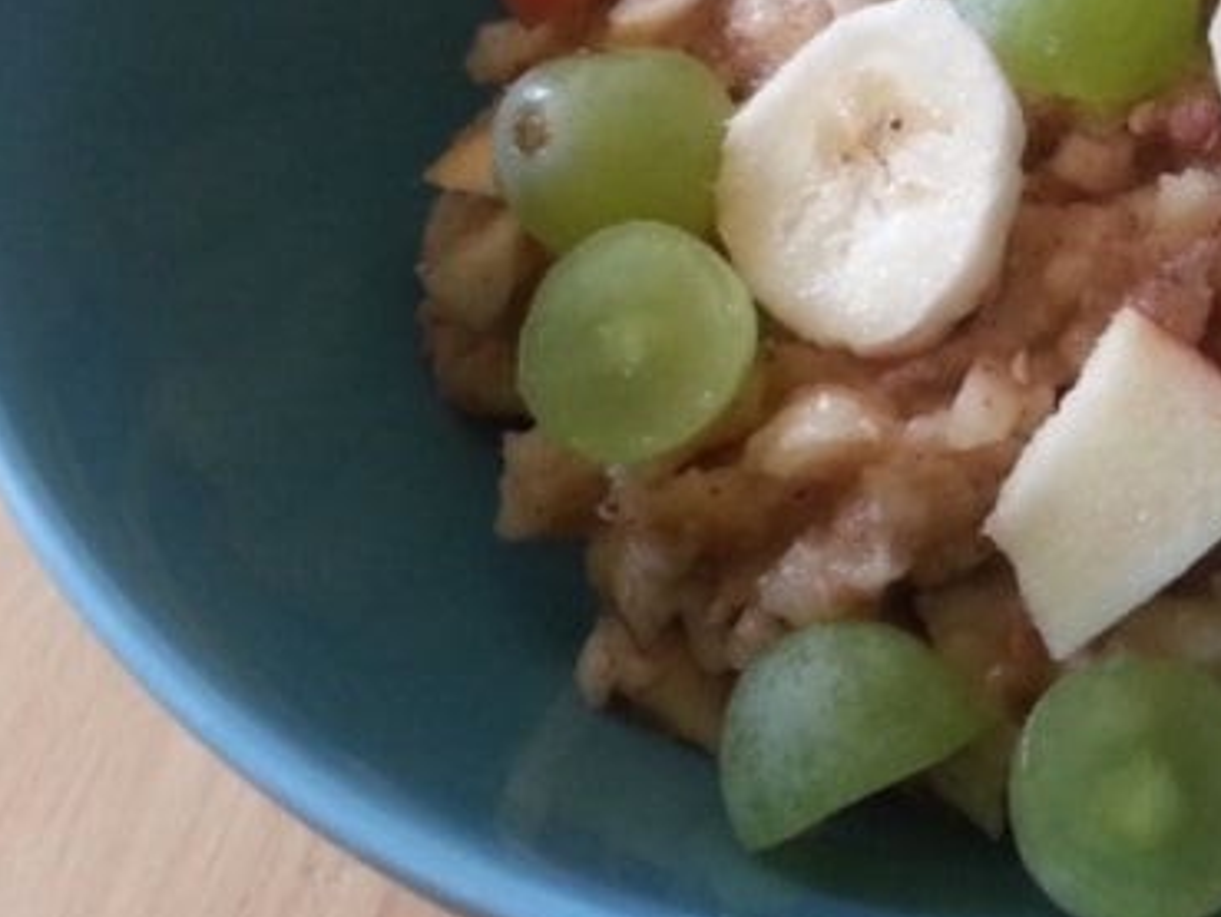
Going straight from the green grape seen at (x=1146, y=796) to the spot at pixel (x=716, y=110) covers 0.071 m.
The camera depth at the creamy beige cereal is 0.319 m.
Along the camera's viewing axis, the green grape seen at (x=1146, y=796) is 0.290 m out.
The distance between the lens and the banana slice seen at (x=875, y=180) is 0.322 m.
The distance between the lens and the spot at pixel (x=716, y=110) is 0.329 m.
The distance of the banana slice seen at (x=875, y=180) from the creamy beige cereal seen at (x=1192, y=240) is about 0.026 m.
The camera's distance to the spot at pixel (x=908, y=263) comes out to 0.318 m.
